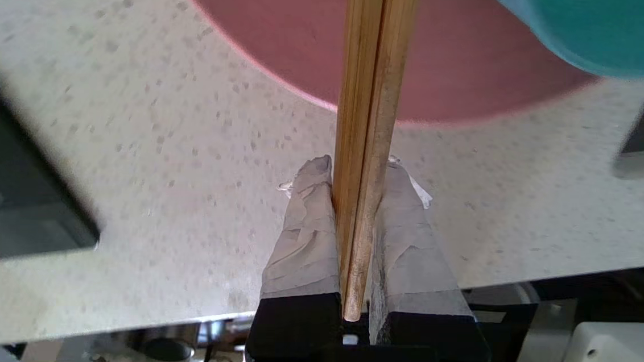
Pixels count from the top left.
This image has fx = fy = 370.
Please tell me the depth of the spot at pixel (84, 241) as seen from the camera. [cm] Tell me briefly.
It's about 19.6 centimetres away.

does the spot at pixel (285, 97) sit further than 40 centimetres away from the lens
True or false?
false

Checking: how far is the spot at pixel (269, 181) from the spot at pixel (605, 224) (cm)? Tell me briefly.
Around 21.8 centimetres.

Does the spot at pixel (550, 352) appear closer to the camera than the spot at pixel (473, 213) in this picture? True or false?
false

